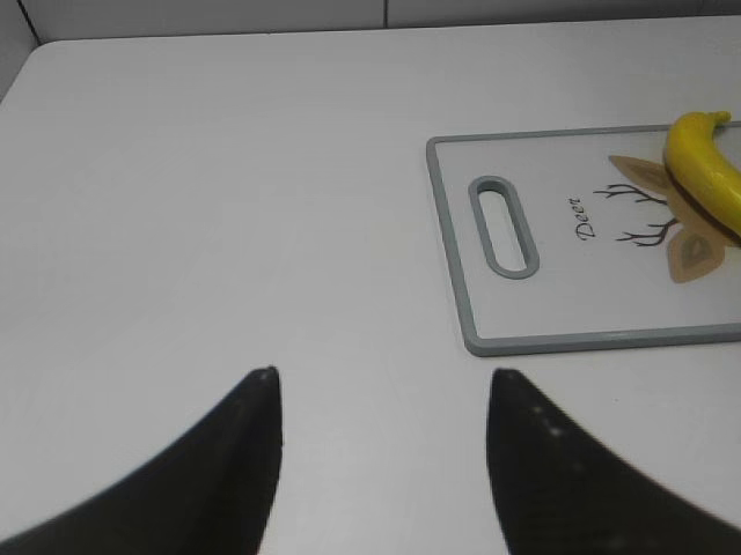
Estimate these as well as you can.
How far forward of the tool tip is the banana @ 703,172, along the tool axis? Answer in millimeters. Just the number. 346
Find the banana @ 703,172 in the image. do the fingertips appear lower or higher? lower
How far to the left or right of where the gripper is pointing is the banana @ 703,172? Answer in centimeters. right by 25.4
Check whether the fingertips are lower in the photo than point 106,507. no
